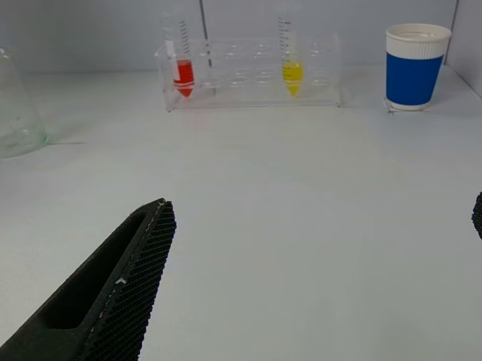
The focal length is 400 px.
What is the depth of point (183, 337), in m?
0.25
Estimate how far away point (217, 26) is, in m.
0.63
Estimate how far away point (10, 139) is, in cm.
43.1
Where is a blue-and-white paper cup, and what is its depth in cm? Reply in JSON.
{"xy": [416, 41], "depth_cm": 44.4}
